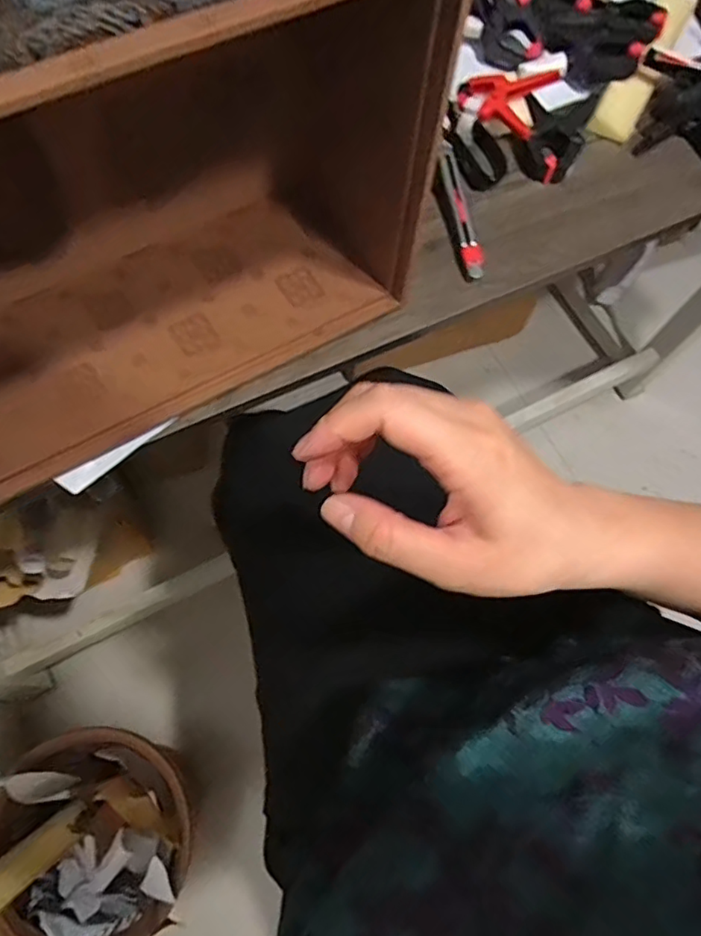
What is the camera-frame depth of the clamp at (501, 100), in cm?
54.2
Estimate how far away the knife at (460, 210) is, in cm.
51.0
